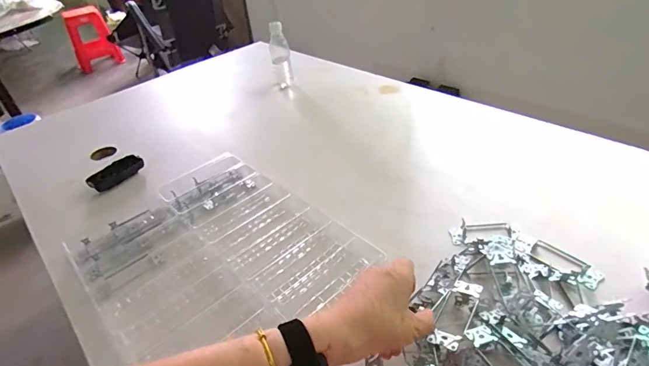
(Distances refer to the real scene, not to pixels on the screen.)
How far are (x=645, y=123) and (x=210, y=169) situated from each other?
1.566 meters

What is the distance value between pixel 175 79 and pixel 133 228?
2.205ft

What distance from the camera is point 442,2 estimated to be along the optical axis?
5.415ft

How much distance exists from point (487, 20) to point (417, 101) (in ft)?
2.875

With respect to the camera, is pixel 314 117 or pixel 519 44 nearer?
pixel 314 117

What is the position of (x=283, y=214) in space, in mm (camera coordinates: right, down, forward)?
(-70, 55, 676)

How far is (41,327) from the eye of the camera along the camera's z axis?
1407mm

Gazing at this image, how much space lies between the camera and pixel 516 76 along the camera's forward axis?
160.7 cm

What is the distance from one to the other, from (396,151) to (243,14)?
78.37 inches

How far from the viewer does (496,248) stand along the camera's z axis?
543 mm

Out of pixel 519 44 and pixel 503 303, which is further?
pixel 519 44

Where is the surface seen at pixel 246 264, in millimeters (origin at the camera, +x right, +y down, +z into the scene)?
(-118, 123, 597)

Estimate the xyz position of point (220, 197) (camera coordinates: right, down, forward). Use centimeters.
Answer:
(-18.7, 2.6, 70.6)

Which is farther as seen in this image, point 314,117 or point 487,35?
point 487,35

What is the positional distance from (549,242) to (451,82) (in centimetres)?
128.6

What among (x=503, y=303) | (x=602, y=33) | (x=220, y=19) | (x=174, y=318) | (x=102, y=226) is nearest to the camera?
(x=503, y=303)

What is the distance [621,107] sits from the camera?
1479 mm

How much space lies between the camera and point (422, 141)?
82.5cm

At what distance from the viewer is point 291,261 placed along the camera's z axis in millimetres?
593

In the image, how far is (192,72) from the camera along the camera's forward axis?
48.96 inches

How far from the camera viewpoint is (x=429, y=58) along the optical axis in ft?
5.724

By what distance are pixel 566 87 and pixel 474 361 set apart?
148.9 centimetres

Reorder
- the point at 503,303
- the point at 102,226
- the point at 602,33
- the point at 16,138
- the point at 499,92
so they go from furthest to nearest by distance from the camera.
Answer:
the point at 499,92
the point at 602,33
the point at 16,138
the point at 102,226
the point at 503,303
